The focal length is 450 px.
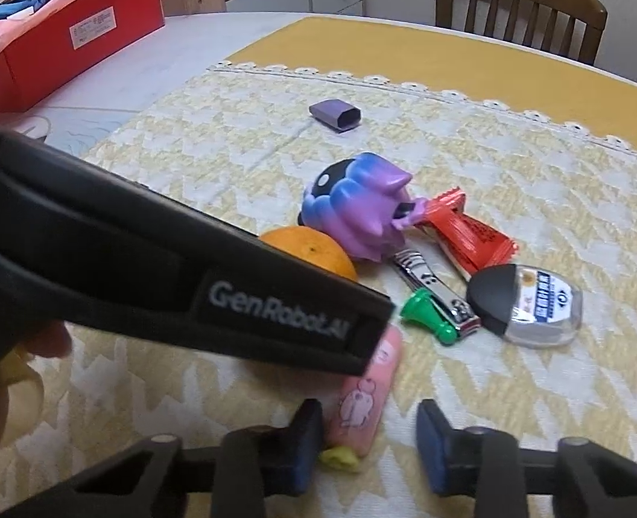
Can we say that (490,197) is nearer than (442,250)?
No

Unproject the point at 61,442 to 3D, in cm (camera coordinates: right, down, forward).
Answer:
(-11.7, 7.6, 16.4)

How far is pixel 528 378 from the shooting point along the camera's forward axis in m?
0.17

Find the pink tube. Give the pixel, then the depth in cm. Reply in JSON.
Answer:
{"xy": [364, 403], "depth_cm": 15.0}

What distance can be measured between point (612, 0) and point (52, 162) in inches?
47.38

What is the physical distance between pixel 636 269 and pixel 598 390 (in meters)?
0.09

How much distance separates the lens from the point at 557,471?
0.250ft

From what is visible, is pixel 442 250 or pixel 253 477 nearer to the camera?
pixel 253 477

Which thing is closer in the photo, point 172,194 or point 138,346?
point 138,346

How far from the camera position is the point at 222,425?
167 mm

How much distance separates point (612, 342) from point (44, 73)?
64.9 cm

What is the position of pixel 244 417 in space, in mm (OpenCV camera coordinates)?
(-30, 61, 168)

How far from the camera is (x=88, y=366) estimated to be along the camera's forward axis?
191 mm

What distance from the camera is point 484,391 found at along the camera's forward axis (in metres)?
0.17

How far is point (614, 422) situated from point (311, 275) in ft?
0.50

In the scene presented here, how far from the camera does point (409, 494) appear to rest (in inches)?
5.53

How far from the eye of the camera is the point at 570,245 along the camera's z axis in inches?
8.63

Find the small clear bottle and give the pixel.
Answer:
(532,306)

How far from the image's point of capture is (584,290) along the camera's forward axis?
197 mm
